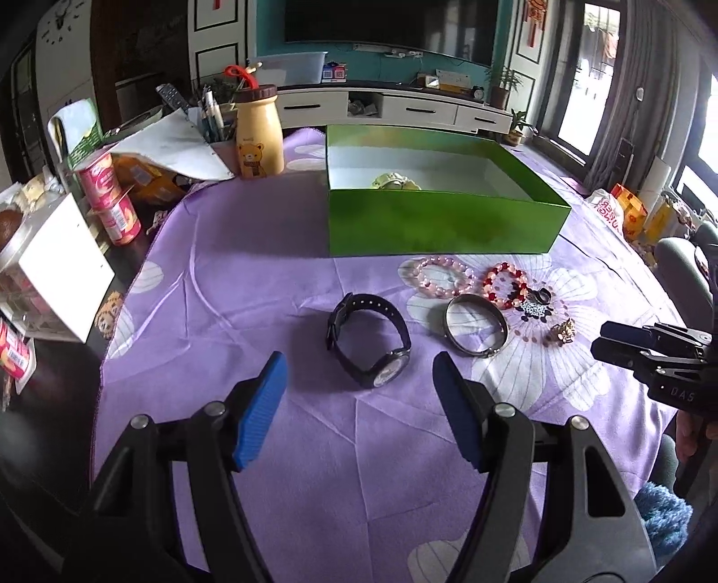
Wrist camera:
Camera-to-pixel (422, 247) range?

around 268 mm

How far is it from pixel (422, 247) over to pixel (425, 270)?

around 24 mm

Please estimate how far pixel (376, 76) lies from pixel (405, 423).

around 2266 mm

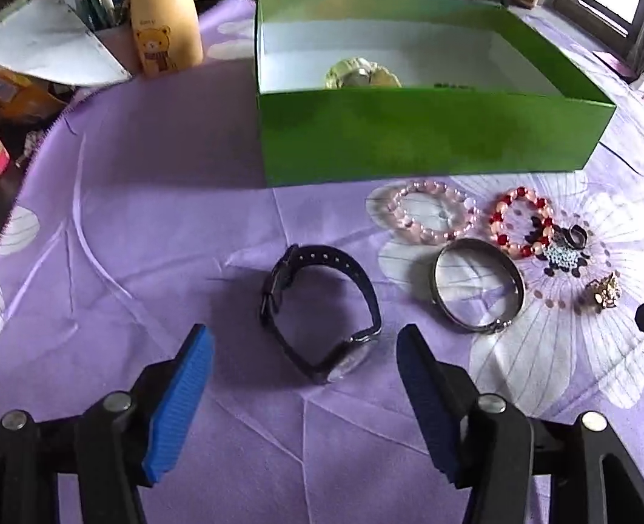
Camera-to-pixel (469, 218) range?

around 233 mm

How far is it from pixel (318, 61) over to pixel (380, 213)?

around 205 mm

Please estimate how far pixel (120, 270) lies from pixel (117, 507).

around 184 mm

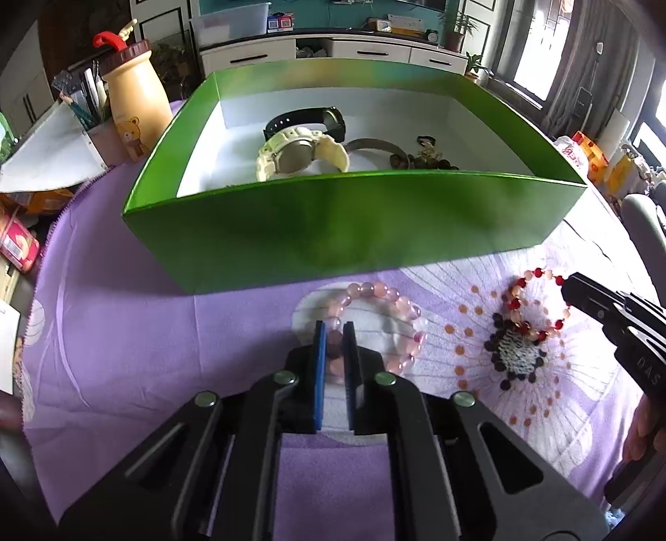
Camera-to-pixel (282, 349) range?

around 124 mm

How far is it from pixel (374, 354) over to pixel (136, 361)?

around 135 mm

Please estimate how far pixel (177, 319) lies from pixel (282, 349).

around 66 mm

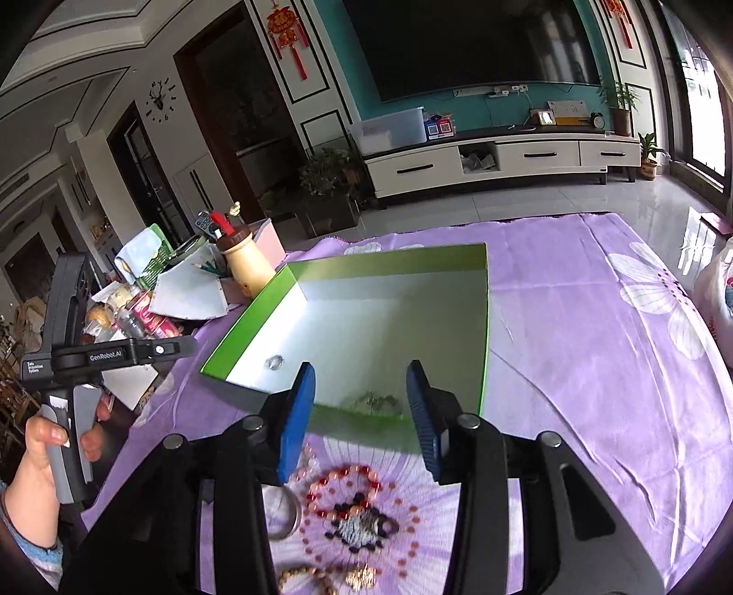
Camera-to-pixel (256, 116) range?

around 3152 mm

How far is it from pixel (283, 87) over to pixel (256, 116)?

around 1973 mm

Please estimate how far pixel (177, 465) lies from pixel (545, 154).

around 1978 mm

